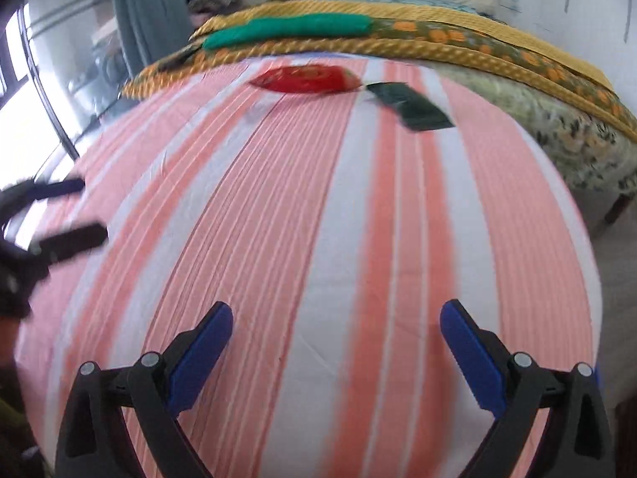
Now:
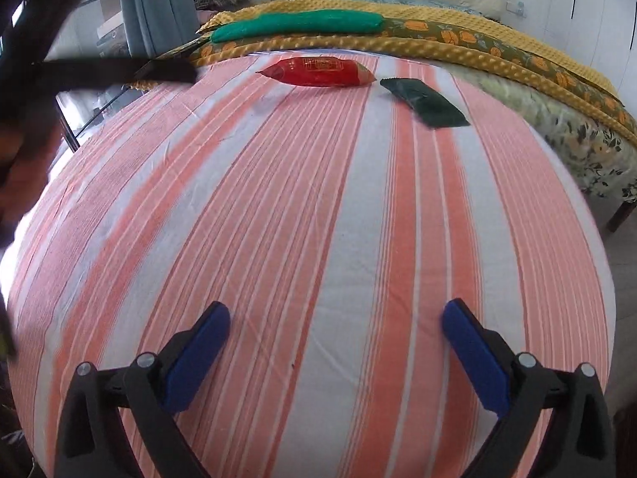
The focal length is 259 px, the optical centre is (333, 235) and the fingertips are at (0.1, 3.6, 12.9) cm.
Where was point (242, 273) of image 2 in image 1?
[234, 276]
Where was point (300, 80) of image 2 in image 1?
[288, 88]
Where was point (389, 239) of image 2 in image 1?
[370, 241]
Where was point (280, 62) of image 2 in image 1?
[269, 71]
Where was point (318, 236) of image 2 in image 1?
[302, 240]
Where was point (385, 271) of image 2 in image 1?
[364, 272]
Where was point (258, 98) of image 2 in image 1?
[249, 106]
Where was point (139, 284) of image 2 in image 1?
[142, 288]
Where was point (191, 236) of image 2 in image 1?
[189, 243]
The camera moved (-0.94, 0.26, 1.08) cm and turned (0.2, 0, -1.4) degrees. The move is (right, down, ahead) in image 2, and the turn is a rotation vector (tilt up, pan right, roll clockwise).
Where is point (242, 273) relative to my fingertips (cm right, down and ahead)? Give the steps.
Match in image 1: (234, 276)
Lens distortion: small
With the camera's turn undone = (234, 276) rotated by (-0.2, 0, 1.4) degrees = (233, 274)
Parallax in x = 233 − 242 = -9 px, too small to triangulate
Depth by eye ≈ 12.5 cm
Right of the camera ≈ -4.7 cm
Down from the camera ≈ 1.9 cm
From the fingertips = (right, down, depth) − fingertips = (-4.7, 1.9, 12.5) − (0.1, 3.6, 12.9) = (-4.8, -1.7, -0.4) cm
Would the fingertips close on that exact spot? maybe
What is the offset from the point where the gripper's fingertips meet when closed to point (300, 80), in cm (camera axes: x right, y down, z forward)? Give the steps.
Match in image 1: (288, 88)
Lens distortion: too large to triangulate
Depth by eye ≈ 22.1 cm
Right of the camera ≈ -3.3 cm
Down from the camera ≈ -15.3 cm
From the fingertips = (right, down, depth) − fingertips = (-3.3, -15.3, 22.1) − (0.1, 3.6, 12.9) = (-3.4, -18.9, 9.2) cm
Would the fingertips close on that exact spot? no
